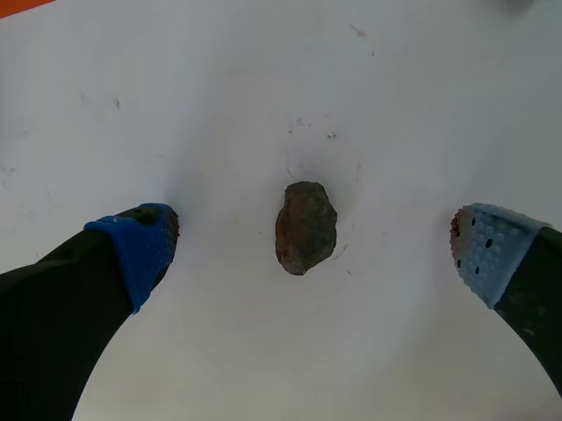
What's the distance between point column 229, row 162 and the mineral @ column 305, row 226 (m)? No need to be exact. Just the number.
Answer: 0.03
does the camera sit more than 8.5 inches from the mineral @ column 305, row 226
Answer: no
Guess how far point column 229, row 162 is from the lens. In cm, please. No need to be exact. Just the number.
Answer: 11
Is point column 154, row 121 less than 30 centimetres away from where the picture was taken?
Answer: yes
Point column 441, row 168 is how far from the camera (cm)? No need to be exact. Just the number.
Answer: 12
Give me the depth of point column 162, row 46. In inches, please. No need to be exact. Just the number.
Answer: 4
